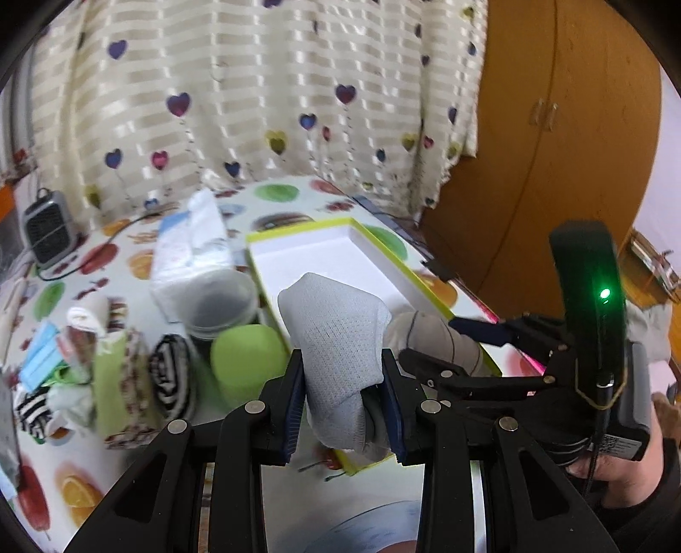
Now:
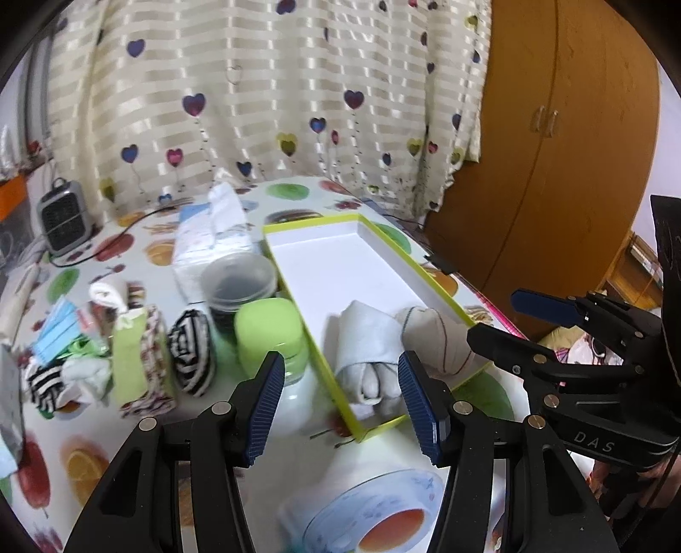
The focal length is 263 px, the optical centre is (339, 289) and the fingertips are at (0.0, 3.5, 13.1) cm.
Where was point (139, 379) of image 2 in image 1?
[120, 410]
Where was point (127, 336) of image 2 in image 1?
[107, 362]
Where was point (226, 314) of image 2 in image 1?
[204, 341]
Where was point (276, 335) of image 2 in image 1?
[255, 368]
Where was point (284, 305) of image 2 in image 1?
[264, 332]
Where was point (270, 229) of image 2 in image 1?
[254, 238]
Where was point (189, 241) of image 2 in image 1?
[167, 257]
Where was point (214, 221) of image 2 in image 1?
[192, 234]
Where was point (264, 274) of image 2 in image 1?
[244, 294]
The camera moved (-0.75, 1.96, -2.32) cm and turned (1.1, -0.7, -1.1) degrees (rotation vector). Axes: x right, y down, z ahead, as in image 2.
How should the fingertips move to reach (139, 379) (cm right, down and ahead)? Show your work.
Same point in image 1: (120, 410)
Lens distortion: too large to triangulate
Depth ≈ 14.9 cm
Right of the camera ≈ -15.4 cm
Down from the camera ≈ 6.9 cm
From the fingertips = (right, down, depth) - fingertips = (-15.4, 6.9, 14.9) - (0.0, 3.5, 13.1) = (-15.4, 3.4, 1.8) cm
Between the fingers? no
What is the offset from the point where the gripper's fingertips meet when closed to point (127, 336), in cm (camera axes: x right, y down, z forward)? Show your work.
Same point in image 1: (107, 362)
Lens distortion: too large to triangulate
Depth ≈ 17.6 cm
Right of the camera ≈ -19.1 cm
Down from the camera ≈ 4.2 cm
From the fingertips = (right, down, depth) - fingertips = (-19.1, 4.2, 17.6) - (0.0, 3.5, 13.1) = (-19.1, 0.7, 4.5) cm
Between the fingers? no
